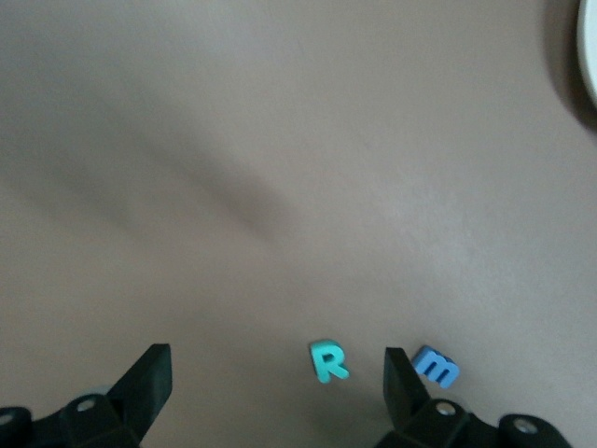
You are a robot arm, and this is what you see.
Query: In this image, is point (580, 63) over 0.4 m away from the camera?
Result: Nope
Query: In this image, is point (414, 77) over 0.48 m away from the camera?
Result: Nope
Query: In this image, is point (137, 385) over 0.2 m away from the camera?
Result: Nope
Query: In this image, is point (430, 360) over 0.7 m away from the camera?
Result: Nope
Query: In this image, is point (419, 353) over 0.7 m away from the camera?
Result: Nope
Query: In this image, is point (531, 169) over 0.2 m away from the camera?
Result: Yep
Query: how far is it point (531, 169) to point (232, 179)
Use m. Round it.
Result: It comes to 0.23 m.
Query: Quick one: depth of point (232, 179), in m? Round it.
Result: Around 0.27 m.
